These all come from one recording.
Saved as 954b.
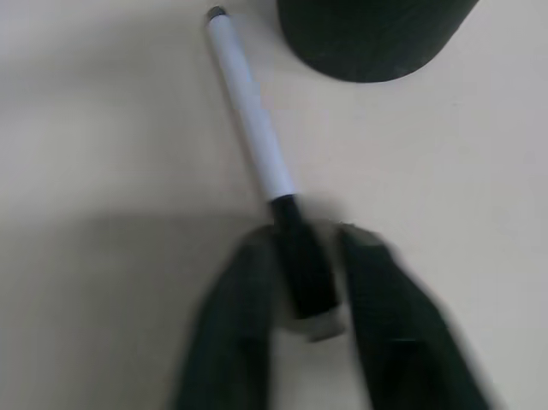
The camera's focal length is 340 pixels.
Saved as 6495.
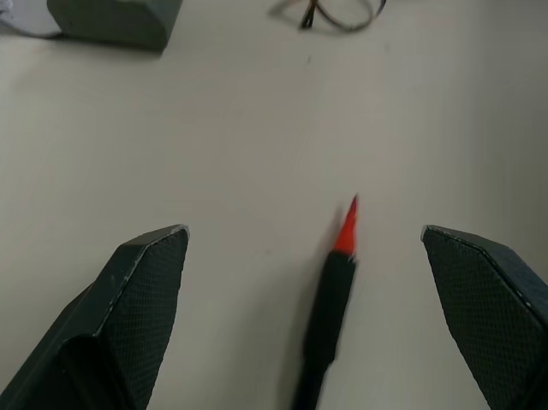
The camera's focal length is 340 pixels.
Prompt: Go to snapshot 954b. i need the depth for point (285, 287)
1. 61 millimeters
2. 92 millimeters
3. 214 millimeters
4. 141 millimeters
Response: 2

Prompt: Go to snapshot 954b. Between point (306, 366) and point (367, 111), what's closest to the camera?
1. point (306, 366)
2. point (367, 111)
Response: 1

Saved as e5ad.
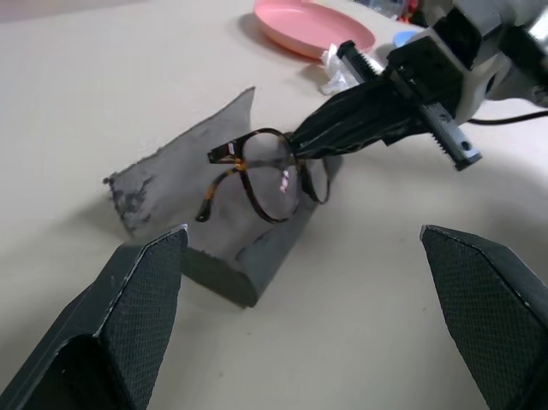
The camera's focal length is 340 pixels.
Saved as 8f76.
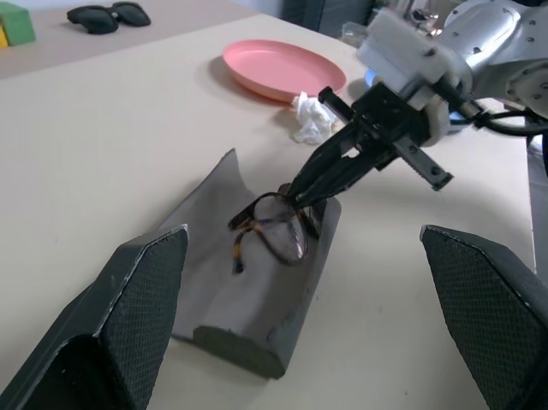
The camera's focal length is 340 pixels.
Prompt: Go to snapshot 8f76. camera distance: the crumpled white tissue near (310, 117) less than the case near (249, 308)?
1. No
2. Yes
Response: 1

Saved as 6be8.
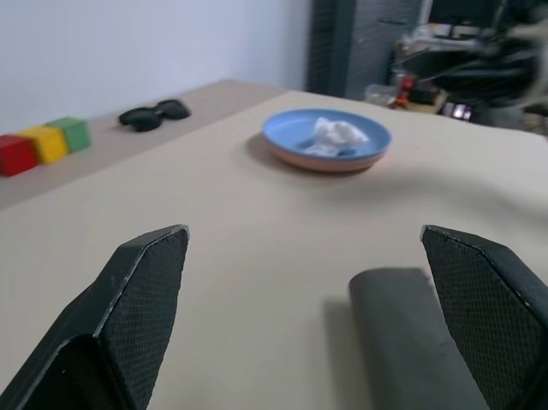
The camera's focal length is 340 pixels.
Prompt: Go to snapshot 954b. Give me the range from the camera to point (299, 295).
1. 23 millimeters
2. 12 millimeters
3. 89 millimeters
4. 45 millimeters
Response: 3

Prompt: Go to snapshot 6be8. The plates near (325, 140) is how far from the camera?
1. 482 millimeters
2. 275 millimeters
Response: 1

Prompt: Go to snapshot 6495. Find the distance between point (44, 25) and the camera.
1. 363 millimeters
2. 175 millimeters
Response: 2

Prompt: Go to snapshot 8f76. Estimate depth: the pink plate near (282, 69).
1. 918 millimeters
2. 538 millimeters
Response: 2

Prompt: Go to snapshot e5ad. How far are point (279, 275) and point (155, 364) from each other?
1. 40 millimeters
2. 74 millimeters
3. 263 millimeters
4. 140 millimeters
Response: 4

